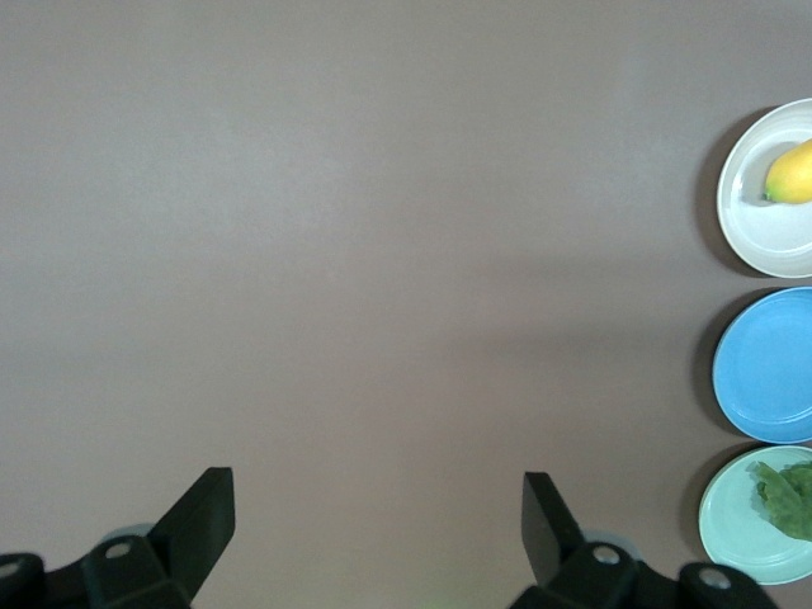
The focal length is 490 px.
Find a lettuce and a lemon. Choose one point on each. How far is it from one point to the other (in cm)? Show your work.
Lettuce: at (789, 496), depth ≈ 62.3 cm
Lemon: at (792, 174), depth ≈ 51.4 cm
Gap in the image plane ≈ 39.0 cm
Depth gap = 62.3 − 51.4 = 10.9 cm
Distance = √(gap in the image plane² + depth gap²) = √(39.0² + 10.9²) = 40.5 cm
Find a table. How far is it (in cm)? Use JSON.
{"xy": [377, 489], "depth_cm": 64.1}
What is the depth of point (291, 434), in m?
0.63
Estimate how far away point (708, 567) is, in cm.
9.8
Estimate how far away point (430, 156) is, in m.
0.56
